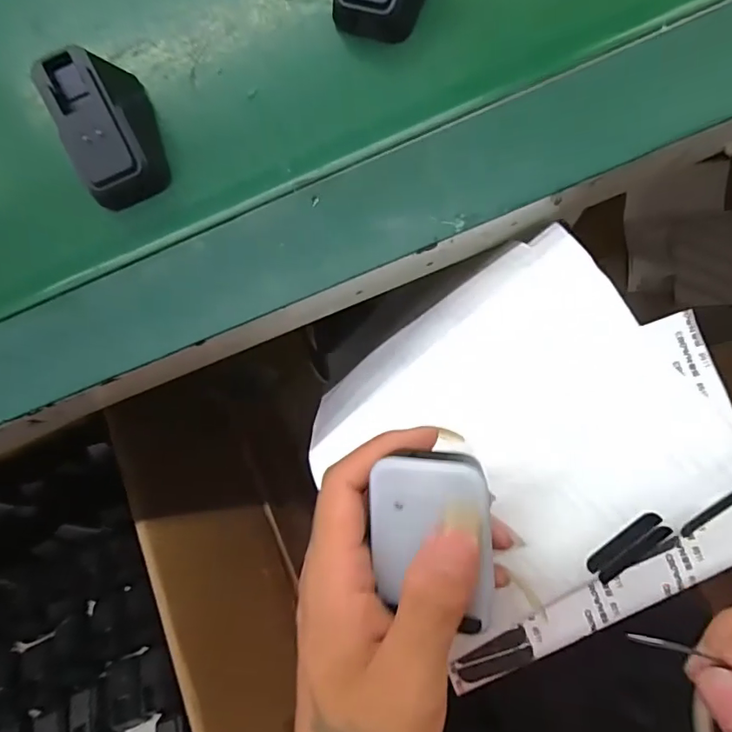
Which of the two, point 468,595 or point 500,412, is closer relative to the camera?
point 468,595

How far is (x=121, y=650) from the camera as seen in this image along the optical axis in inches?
22.73

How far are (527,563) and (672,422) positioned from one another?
89mm

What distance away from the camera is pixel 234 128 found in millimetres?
273

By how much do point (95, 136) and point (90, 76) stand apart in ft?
0.086

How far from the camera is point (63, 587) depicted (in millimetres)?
591

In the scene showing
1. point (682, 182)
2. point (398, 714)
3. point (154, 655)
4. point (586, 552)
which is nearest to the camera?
point (398, 714)

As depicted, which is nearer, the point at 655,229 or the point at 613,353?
the point at 613,353

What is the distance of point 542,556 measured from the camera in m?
0.232

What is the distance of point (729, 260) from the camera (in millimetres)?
916

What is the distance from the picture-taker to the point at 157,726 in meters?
0.563

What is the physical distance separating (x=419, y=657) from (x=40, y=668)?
62.1 cm

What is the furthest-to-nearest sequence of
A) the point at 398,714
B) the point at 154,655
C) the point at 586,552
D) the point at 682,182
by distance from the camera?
the point at 682,182 → the point at 154,655 → the point at 586,552 → the point at 398,714

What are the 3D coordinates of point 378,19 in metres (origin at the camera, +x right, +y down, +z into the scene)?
(0.006, -0.170, 0.254)

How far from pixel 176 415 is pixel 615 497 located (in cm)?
50.5

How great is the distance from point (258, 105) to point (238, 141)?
0.022m

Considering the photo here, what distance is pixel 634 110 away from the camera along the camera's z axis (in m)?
0.242

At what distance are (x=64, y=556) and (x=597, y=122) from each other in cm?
66.4

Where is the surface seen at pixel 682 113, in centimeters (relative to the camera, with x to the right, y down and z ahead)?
(14.8, -11.8, 24.0)

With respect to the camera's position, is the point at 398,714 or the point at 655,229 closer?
the point at 398,714

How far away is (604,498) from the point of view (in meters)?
0.227

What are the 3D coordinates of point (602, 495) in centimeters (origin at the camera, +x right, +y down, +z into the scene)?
(10.5, 5.7, 22.7)

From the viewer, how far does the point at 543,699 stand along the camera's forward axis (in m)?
0.329
